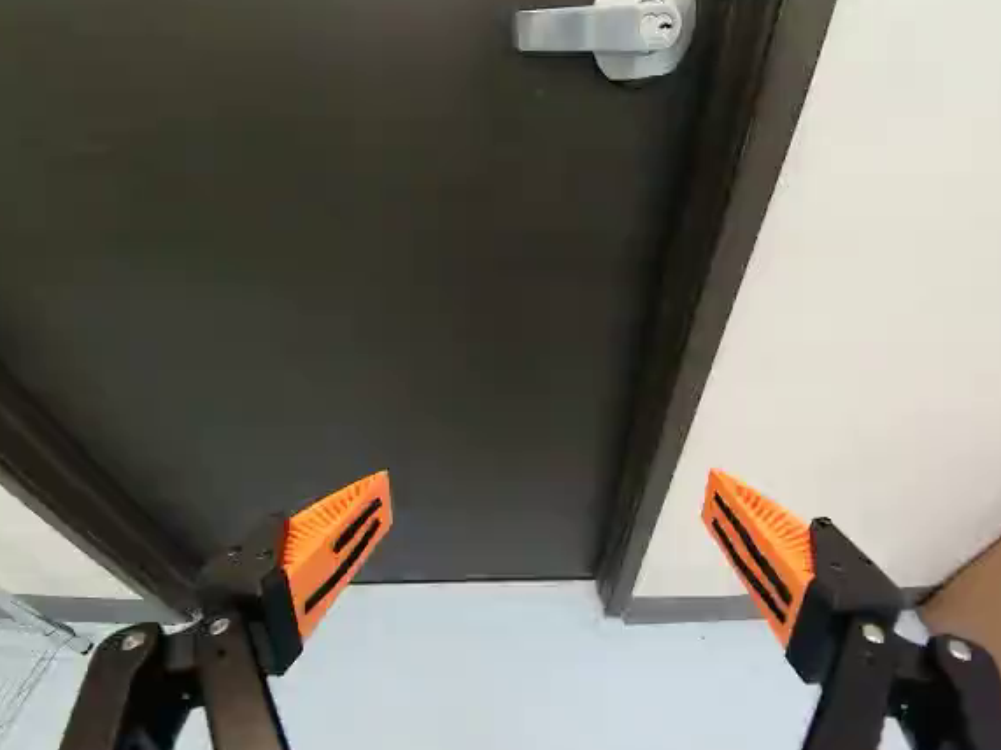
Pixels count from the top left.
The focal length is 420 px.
The physical length of the silver metal lever handle near (649, 27) comes to roughly 118 mm.
